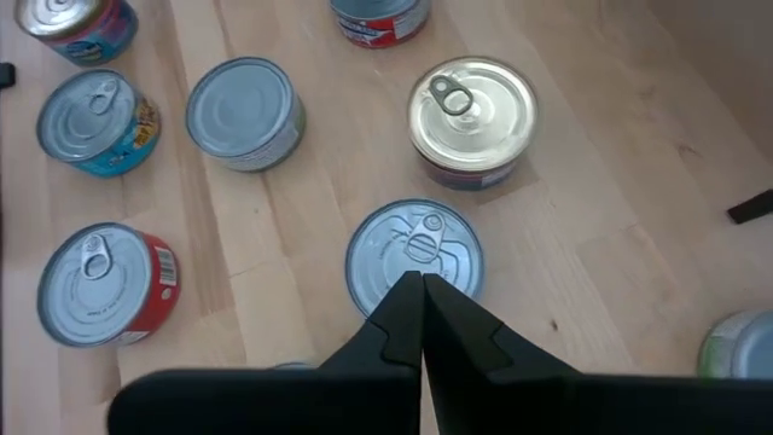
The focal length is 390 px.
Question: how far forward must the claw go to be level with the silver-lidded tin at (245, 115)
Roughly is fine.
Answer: 0.21m

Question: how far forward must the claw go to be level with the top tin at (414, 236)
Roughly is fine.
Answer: 0.13m

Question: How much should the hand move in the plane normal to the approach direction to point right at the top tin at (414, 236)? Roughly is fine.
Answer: 0.01m right, then 0.04m down

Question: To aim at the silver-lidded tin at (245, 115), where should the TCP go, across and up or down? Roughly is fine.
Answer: 0.12m left, then 0.03m up

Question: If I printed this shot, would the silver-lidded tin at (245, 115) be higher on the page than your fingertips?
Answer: yes

